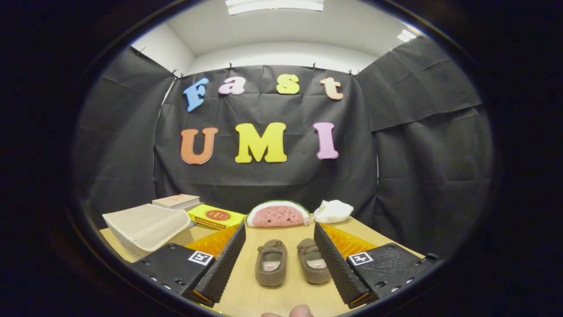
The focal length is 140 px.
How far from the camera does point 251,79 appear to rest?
98.5 cm

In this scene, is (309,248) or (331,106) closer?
(309,248)

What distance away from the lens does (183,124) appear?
923 millimetres

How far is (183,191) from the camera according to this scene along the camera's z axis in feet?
2.827

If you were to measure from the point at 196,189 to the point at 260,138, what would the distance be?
0.646 metres

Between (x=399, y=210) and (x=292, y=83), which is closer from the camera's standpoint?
(x=399, y=210)

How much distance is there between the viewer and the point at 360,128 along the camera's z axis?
3.233 ft

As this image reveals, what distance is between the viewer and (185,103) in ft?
3.072

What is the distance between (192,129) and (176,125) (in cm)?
20.3

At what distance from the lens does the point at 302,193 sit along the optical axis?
0.936 meters

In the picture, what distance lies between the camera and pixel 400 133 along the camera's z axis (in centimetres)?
70.7

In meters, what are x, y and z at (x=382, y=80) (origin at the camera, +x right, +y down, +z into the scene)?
(0.773, -0.741, 0.741)

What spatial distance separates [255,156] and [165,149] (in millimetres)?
812

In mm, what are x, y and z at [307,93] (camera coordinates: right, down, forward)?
(177, -618, 1017)

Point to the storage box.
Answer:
(148,226)

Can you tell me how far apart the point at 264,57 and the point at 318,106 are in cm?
84.9

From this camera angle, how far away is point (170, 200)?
0.558 metres

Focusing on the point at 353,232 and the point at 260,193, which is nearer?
the point at 353,232
